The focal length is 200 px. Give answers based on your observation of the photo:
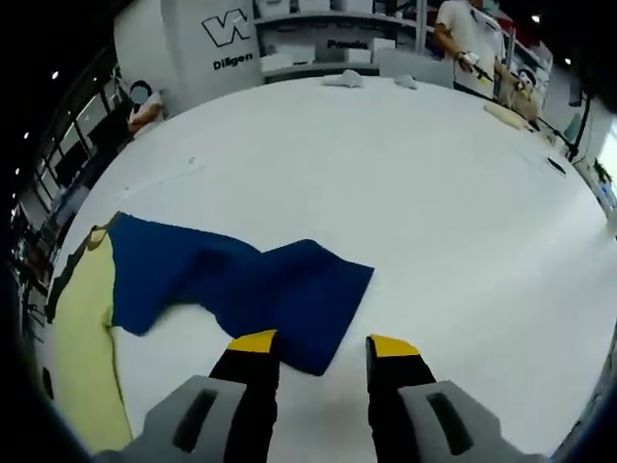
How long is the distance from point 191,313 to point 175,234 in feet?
0.316

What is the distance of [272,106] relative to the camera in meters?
0.403

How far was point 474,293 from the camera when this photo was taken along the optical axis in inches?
5.10

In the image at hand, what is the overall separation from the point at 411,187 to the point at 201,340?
0.249 meters

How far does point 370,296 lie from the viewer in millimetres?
140

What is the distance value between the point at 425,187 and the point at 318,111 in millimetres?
281

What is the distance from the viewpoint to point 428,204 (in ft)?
0.613

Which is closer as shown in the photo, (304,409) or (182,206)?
(304,409)

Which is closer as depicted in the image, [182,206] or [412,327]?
[412,327]

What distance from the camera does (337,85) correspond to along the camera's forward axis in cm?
50.2

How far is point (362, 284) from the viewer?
14.2 cm

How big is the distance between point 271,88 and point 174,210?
24.02 inches

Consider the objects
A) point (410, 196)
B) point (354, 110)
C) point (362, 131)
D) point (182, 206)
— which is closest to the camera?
point (410, 196)

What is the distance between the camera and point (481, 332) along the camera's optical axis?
110 millimetres

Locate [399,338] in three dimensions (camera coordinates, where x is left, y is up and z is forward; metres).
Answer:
(-0.055, -0.066, 0.121)

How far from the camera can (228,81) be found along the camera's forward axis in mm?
1596

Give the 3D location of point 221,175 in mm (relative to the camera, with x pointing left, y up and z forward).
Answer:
(134, 91, 245)
